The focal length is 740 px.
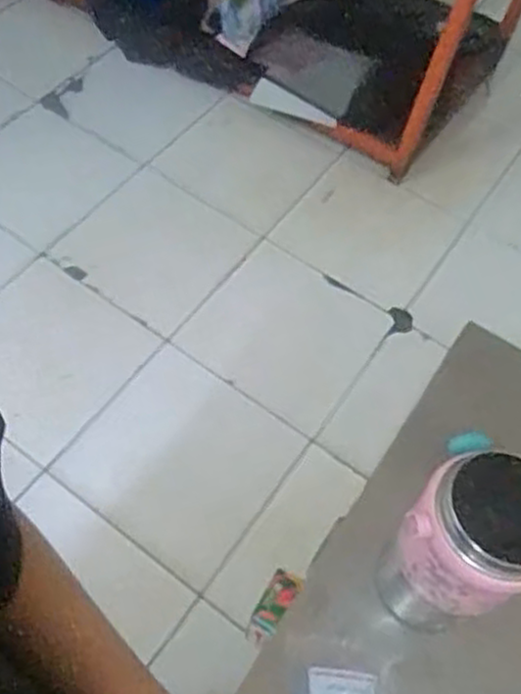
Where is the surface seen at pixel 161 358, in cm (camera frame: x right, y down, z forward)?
(-23.9, 2.7, 178.0)

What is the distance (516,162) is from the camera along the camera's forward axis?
7.579ft

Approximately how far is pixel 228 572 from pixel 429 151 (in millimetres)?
1398

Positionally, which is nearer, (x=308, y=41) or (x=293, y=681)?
(x=293, y=681)

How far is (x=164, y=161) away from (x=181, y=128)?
13.1 cm

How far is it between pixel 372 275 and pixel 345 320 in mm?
163

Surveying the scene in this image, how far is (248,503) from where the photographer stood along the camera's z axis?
1634mm

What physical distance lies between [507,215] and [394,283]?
44.0 cm

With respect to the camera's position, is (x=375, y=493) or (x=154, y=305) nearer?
(x=375, y=493)

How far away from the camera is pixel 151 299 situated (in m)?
1.858

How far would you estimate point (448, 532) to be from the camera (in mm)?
530

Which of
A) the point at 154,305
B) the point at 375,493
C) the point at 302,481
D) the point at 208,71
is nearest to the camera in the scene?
the point at 375,493

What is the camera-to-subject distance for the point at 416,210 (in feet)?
7.043

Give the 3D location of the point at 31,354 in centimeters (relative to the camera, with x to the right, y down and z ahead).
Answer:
(-54.8, 1.8, 175.4)

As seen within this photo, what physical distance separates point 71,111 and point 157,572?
54.57 inches

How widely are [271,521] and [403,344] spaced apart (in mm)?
604

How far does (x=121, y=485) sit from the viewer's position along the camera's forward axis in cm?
160.3

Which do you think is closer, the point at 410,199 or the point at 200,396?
the point at 200,396

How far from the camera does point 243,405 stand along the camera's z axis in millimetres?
1755

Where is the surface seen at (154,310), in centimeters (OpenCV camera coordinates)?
(-26.6, -9.2, 184.1)

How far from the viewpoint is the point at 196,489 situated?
162.7 centimetres

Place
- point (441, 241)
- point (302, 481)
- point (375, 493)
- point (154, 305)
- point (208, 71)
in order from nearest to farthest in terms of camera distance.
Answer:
point (375, 493) → point (302, 481) → point (154, 305) → point (441, 241) → point (208, 71)

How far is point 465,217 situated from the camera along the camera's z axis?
213.1 cm
